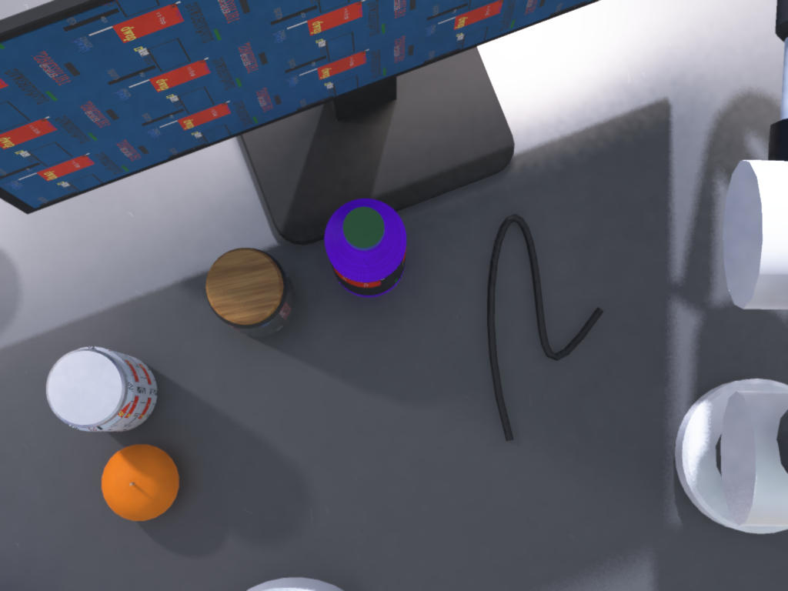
The distance between the lens and the monitor near (251, 73) is 86.0 cm.
The camera sees the jar near (250, 292) at a depth of 99.4 cm.
The picture puts the bottle near (366, 247) at a depth of 92.4 cm.
Measured from the camera, the closer of pixel (457, 132) and pixel (206, 69) is pixel (206, 69).
Measured from the camera, pixel (109, 562) is 108.1 cm away.
